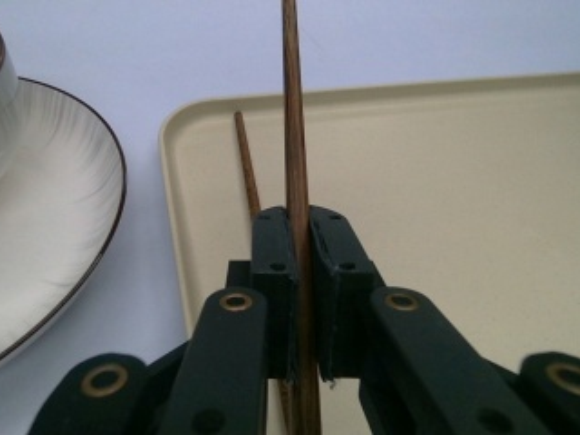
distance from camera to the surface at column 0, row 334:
0.138 meters
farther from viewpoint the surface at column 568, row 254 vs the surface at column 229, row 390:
the surface at column 568, row 254
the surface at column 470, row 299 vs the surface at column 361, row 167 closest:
the surface at column 470, row 299
